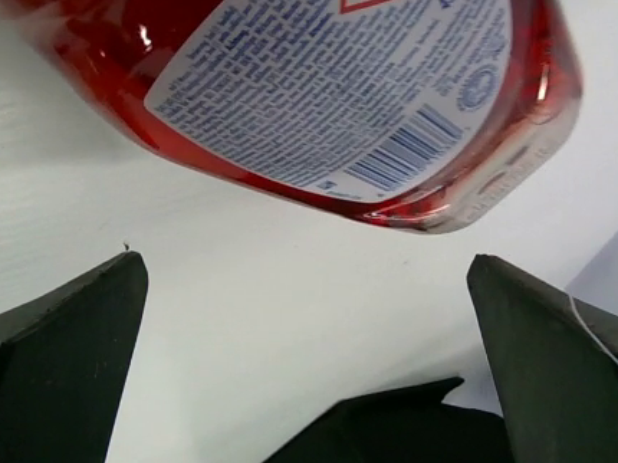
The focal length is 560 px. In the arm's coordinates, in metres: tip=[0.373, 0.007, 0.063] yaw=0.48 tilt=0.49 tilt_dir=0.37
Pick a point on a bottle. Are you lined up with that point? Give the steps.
Bottle: at (325, 28)
Spot straight below the gripper: (228, 131)
Error right in the image ≈ 0.008 m
Error up in the image ≈ 0.067 m
Image right, in the arm's axes = (cos(yaw), sin(yaw)) = (cos(0.48), sin(0.48)) = (0.887, 0.462)
Image up, in the arm's axes = (-sin(yaw), cos(yaw)) = (-0.462, 0.887)
Move = error right * image right + error up * image up = 0.008 * (0.887, 0.462) + 0.067 * (-0.462, 0.887) = (-0.024, 0.063) m
Target = tip + move = (0.373, 0.007) + (-0.024, 0.063) = (0.349, 0.070) m
Length of the move = sqrt((-0.024)^2 + 0.063^2) = 0.067 m
Lined up (within 0.02 m)? 0.067 >= 0.02, so no
